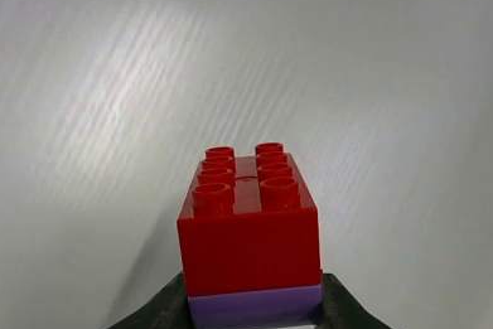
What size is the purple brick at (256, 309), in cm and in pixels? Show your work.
Actual size ≈ 3.1 cm
Endpoints: (192, 316), (319, 304)
Size in the image = √((319 − 192)² + (316 − 304)²) = 128 px
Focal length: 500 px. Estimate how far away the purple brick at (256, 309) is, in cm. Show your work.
Distance from the camera = focal length × actual size ÷ size in the image = 500 × 3.1 ÷ 128 = 12.1 cm
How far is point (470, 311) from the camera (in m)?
0.288
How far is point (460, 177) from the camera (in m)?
0.285
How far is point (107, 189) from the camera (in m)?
0.217
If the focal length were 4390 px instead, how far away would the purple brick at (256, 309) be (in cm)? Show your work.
Distance from the camera = focal length × actual size ÷ size in the image = 4390 × 3.1 ÷ 128 = 106.3 cm
